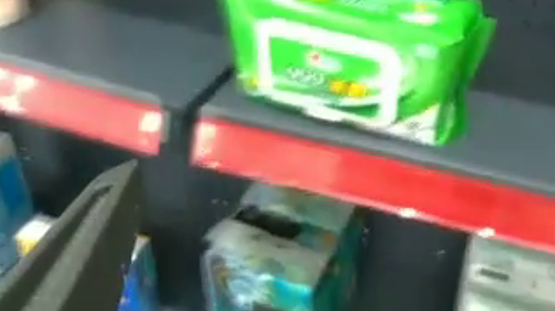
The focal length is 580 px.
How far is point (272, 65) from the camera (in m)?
0.44
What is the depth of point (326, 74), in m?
0.42
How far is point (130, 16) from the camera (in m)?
0.58
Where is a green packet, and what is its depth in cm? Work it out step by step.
Location: (359, 53)
Edges: (231, 34), (473, 75)
Apparent size = sqrt((473 - 231)**2 + (75 - 34)**2) = 245 px
True size ~ 18.5 cm
Distance = focal length * true size / apparent size = 580 * 18.5 / 245 = 43.8 cm
